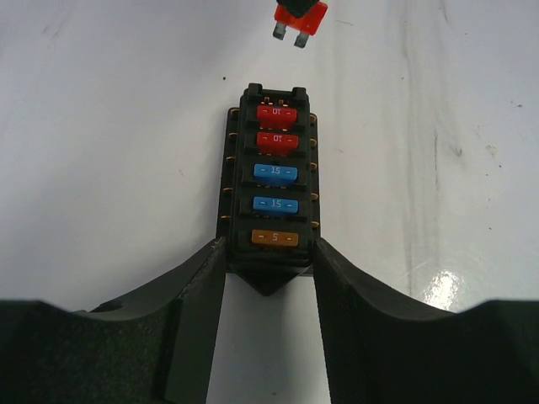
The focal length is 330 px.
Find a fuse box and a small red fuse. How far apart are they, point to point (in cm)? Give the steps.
Fuse box: pixel (268, 220), depth ≈ 14.1 cm
Small red fuse: pixel (307, 24), depth ≈ 13.3 cm
Gap across the image ≈ 8.2 cm
Depth gap = 14.1 − 13.3 = 0.8 cm
Total distance = √(gap across the image² + depth gap²) = √(8.2² + 0.8²) = 8.2 cm
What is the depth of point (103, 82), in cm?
19.6
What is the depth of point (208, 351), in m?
0.10
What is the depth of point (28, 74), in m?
0.19
